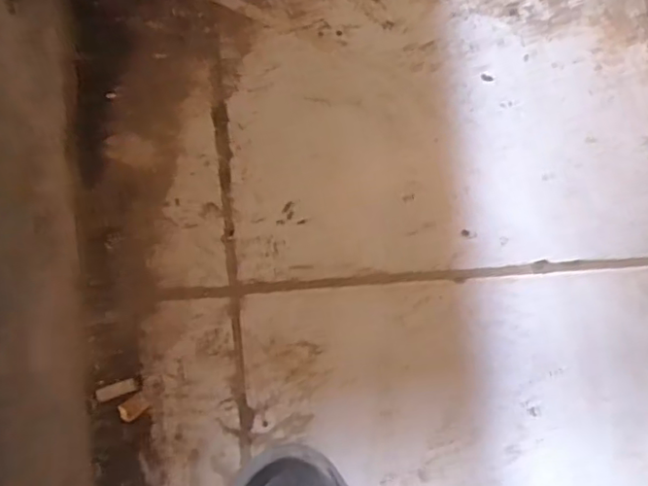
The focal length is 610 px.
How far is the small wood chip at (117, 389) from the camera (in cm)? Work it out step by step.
Edges: (95, 397), (138, 382)
True size ≈ 3.3 cm
Size in pixels = √((138 - 95)² + (397 - 382)²) = 46 px
Depth = focal length · true size / size in pixels = 610 · 3.3 / 46 = 43.8 cm
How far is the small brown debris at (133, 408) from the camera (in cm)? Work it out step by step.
Edges: (119, 417), (146, 399)
True size ≈ 2.3 cm
Size in pixels = √((146 - 119)² + (417 - 399)²) = 32 px
Depth = focal length · true size / size in pixels = 610 · 2.3 / 32 = 43.8 cm
